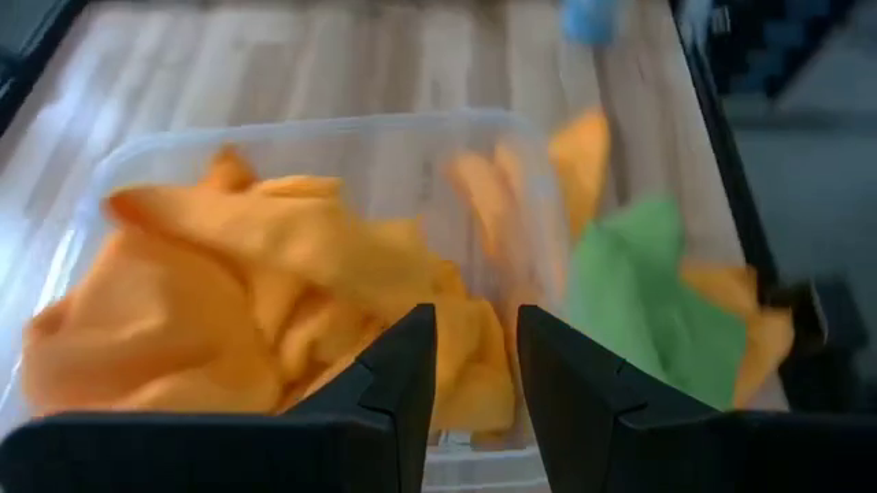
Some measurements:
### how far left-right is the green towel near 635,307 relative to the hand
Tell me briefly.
97 mm right.

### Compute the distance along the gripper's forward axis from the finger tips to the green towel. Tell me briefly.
Around 125 mm forward.

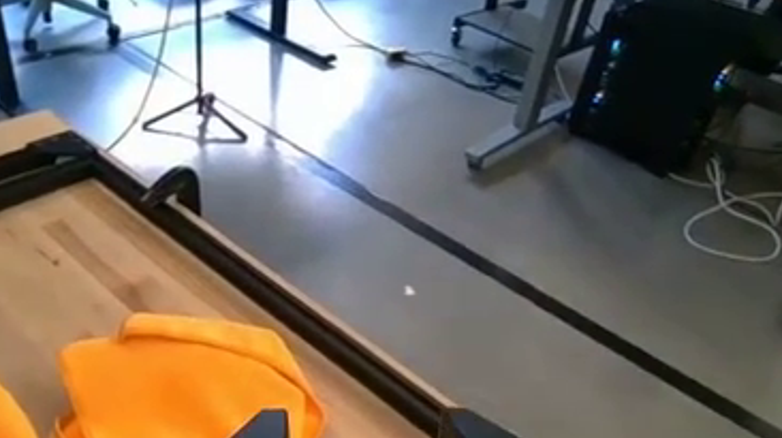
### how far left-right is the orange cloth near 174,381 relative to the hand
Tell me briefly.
111 mm left.

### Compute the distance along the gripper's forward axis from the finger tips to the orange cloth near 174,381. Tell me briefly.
Around 375 mm forward.

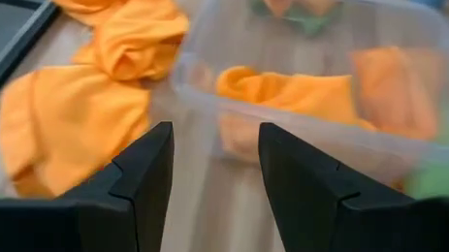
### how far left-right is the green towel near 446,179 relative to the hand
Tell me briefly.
222 mm right.

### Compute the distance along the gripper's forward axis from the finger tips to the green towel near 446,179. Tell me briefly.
Around 140 mm forward.

